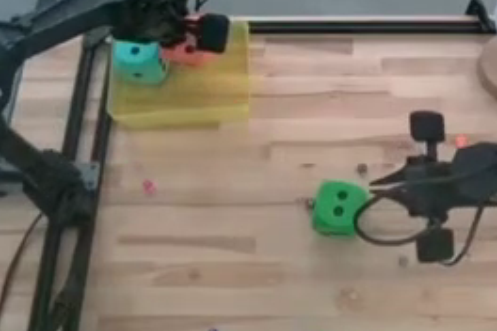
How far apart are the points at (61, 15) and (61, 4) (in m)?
0.02
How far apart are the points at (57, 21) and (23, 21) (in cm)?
3.7
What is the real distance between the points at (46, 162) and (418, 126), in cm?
53.8
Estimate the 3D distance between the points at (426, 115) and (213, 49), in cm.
39.8
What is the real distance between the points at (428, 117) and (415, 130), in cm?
2.3
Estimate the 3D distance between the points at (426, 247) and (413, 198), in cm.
7.7
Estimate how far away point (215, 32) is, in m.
0.97
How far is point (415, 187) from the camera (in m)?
0.69
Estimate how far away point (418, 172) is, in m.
0.68
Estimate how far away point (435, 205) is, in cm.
68.3
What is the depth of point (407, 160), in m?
0.75
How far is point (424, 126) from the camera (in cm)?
74.1
